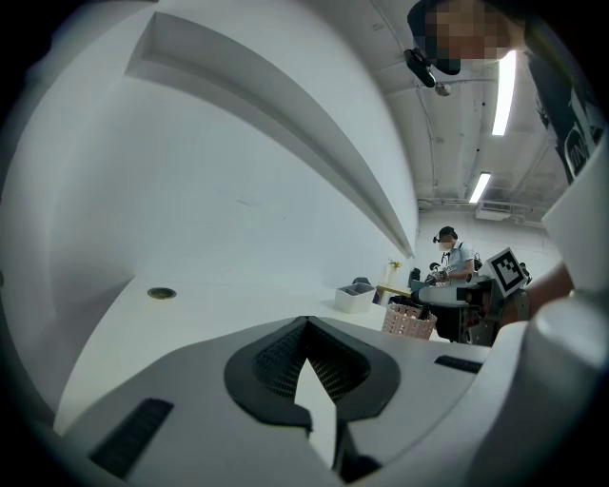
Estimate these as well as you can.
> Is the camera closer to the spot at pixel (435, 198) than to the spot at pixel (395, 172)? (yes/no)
no
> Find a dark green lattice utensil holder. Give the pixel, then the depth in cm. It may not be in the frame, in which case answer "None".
None
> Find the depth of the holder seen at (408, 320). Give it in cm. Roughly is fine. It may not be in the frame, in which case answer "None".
17 centimetres
